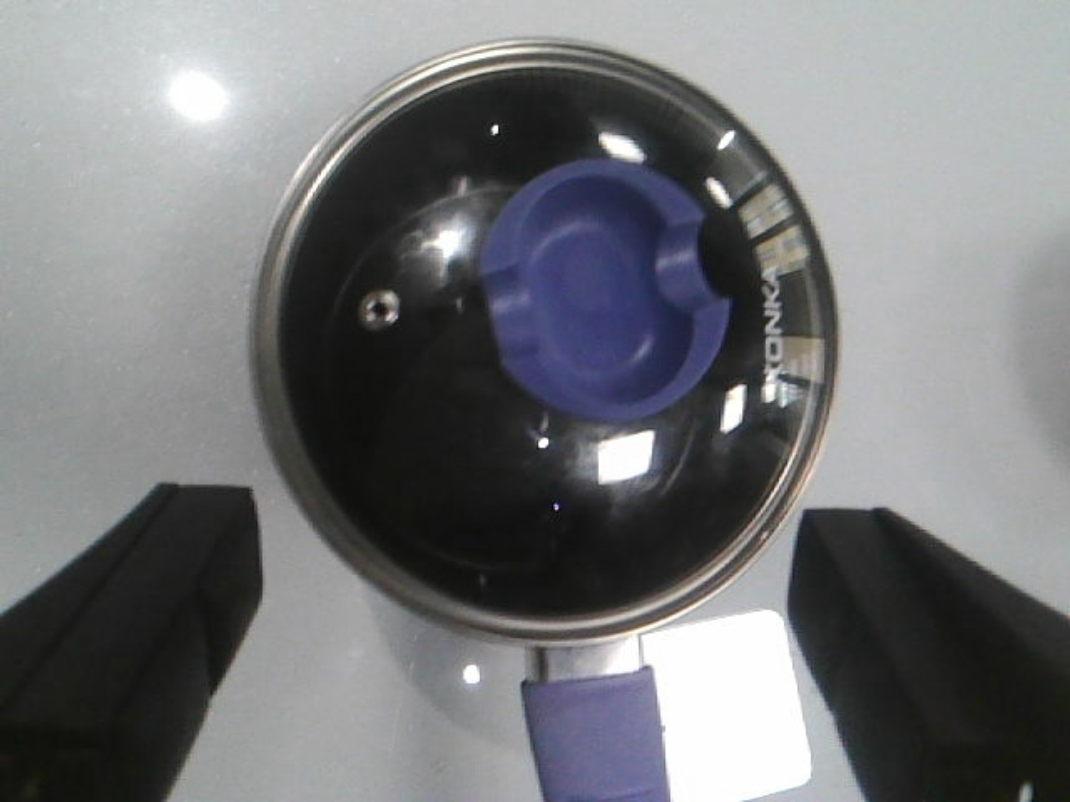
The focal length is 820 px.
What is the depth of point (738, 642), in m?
0.329
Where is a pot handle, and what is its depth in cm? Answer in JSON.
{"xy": [592, 725], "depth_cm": 22.8}
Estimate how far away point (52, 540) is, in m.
0.286
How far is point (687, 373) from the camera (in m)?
0.189
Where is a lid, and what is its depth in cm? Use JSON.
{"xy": [547, 313], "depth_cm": 18.7}
